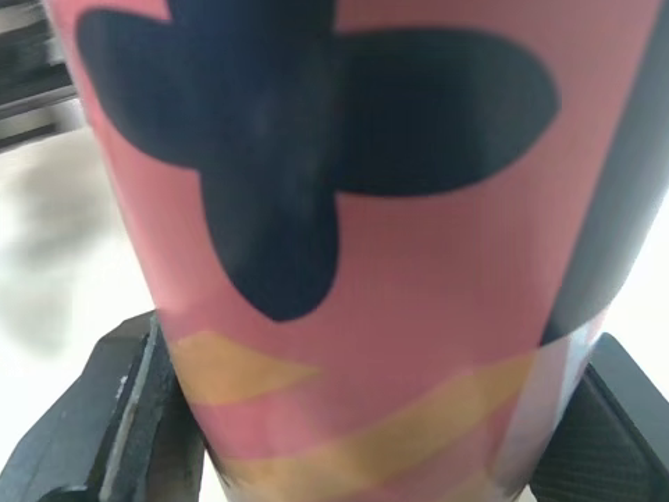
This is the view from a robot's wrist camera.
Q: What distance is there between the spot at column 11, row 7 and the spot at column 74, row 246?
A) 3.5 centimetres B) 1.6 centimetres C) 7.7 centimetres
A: C
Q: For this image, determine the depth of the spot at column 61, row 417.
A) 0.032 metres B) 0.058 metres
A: B
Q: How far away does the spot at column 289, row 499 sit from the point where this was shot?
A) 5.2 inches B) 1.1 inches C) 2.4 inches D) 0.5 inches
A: C
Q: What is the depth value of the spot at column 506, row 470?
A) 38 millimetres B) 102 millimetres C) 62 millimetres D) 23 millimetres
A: C
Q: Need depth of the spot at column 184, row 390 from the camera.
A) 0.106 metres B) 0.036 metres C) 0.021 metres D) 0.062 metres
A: D
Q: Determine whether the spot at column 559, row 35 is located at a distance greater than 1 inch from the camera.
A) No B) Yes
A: B
